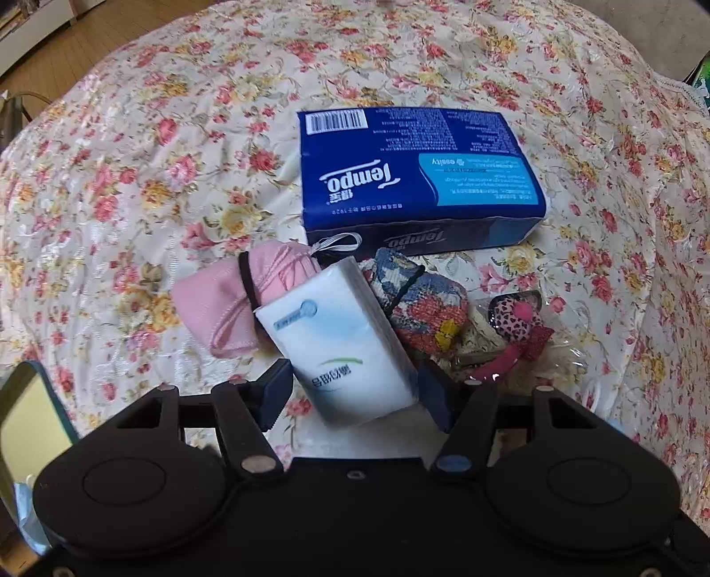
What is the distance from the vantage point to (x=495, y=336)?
0.187 m

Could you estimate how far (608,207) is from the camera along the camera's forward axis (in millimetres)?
263

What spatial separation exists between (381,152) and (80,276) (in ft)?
0.808

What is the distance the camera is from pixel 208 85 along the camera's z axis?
0.253m

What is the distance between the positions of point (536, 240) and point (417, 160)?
0.127m

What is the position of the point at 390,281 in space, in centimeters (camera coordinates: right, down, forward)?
(1.6, -0.4, 16.3)

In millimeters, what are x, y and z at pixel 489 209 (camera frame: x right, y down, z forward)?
(77, -47, 180)

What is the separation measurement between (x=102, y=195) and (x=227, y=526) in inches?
11.15

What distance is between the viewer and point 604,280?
231 mm

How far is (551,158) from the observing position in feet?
0.886

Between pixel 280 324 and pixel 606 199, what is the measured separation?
337 millimetres

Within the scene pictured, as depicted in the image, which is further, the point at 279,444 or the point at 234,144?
the point at 234,144

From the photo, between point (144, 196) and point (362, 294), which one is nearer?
point (362, 294)

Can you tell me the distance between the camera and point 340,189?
0.174 meters

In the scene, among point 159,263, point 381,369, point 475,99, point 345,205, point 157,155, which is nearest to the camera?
point 381,369

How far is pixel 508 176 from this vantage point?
185mm

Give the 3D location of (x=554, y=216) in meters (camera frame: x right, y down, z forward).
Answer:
(0.171, -0.063, 0.247)

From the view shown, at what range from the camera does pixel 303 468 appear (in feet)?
0.200

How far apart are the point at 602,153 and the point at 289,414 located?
1.382 ft

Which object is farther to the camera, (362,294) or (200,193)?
(200,193)

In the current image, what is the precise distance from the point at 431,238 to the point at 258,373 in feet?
0.448

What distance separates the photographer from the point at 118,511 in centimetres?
3.8

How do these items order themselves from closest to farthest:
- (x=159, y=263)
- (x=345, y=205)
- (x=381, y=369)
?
(x=381, y=369) → (x=345, y=205) → (x=159, y=263)
